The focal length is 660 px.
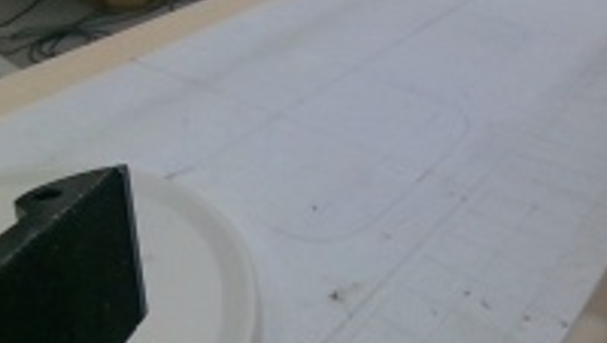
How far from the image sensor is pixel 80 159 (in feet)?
1.175

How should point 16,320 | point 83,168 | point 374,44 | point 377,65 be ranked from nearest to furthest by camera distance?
point 16,320 → point 83,168 → point 377,65 → point 374,44

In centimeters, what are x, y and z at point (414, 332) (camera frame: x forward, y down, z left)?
(24.6, 6.0, -4.2)

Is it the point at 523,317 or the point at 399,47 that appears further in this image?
the point at 399,47

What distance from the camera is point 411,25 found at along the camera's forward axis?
485mm

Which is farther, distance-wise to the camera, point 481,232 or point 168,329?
point 481,232

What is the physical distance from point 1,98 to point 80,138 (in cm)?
7.8

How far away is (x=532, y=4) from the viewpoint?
20.12 inches

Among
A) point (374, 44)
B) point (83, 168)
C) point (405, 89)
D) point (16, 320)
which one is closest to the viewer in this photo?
point (16, 320)

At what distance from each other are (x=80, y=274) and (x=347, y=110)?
31.2cm

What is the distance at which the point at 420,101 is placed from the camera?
390 millimetres

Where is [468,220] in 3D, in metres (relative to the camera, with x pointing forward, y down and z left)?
(0.297, 0.022, -0.077)

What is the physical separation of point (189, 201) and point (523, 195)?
0.512 ft

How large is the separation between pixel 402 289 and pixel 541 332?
0.057 metres

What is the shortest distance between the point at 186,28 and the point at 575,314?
0.351 metres

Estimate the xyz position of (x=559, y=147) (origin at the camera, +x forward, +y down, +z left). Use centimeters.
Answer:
(34.0, -1.3, -13.8)

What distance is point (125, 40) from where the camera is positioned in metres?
0.483

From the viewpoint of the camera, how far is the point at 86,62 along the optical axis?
457 millimetres

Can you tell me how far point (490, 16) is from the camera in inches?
19.46

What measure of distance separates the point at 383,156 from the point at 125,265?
26.0 centimetres

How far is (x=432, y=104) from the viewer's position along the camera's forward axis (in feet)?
1.261

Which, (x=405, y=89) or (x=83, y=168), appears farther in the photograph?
(x=405, y=89)

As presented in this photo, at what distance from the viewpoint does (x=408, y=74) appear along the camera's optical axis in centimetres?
42.0
